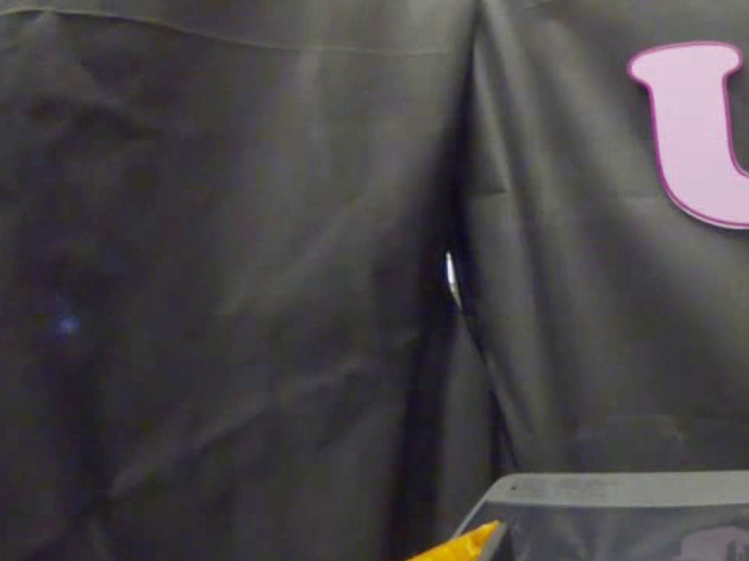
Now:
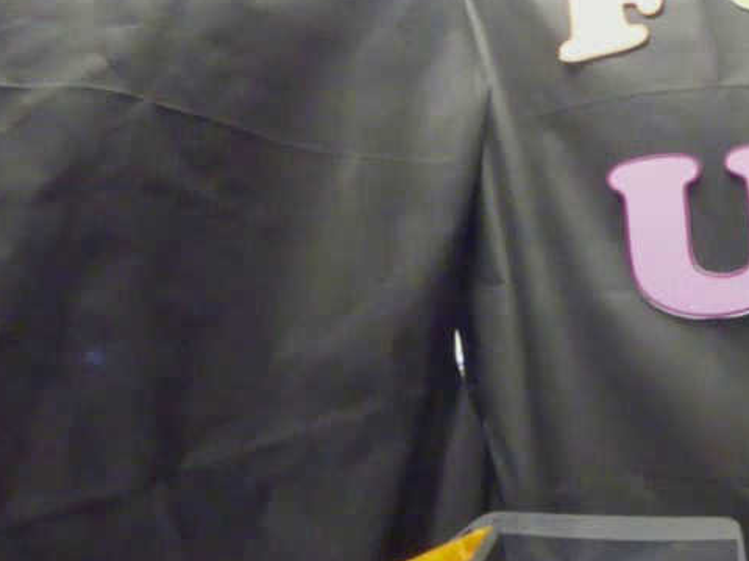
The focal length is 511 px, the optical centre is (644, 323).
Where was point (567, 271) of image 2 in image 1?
[581, 179]
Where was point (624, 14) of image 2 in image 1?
out of view
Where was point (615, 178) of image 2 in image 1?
[638, 67]
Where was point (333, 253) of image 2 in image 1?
[291, 166]
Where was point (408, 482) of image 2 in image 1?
[404, 449]
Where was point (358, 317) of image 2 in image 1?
[326, 245]
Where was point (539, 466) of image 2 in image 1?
[555, 409]
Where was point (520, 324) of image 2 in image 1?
[526, 244]
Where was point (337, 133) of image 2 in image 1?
[298, 24]
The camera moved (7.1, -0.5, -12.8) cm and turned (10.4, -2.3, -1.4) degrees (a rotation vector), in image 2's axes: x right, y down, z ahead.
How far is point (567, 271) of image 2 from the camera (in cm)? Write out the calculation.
Match in image 1: (581, 179)
Lens distortion: too large to triangulate
Depth ~ 81.0 cm
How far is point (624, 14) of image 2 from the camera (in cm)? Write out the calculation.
Match in image 1: out of view, so can't triangulate
Depth ~ 76.7 cm
